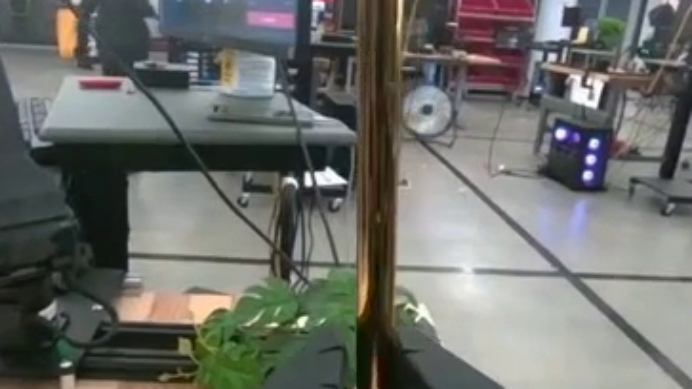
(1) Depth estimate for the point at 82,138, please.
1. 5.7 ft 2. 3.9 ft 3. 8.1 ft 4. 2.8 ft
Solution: 4
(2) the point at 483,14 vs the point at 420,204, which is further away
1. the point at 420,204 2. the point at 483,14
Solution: 2
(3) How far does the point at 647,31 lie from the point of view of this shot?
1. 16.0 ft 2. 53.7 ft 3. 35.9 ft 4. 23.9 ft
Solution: 1
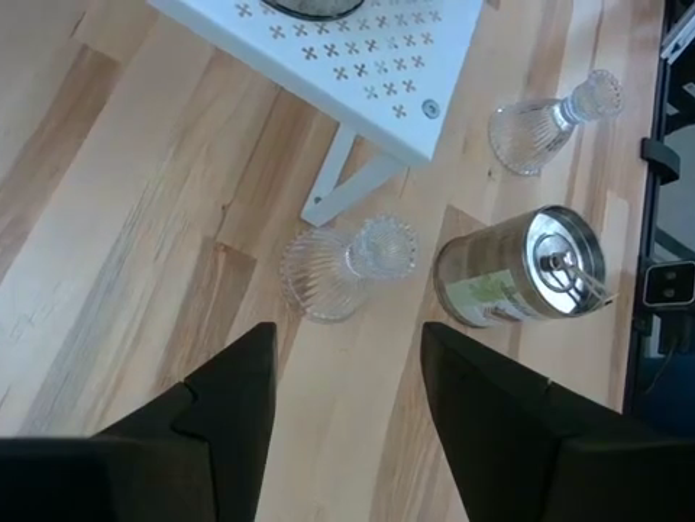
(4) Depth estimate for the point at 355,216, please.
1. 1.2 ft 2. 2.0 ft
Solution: 1
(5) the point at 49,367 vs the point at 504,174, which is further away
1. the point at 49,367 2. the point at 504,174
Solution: 2
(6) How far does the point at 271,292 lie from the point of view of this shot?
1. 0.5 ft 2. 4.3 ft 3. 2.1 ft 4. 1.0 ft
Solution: 4
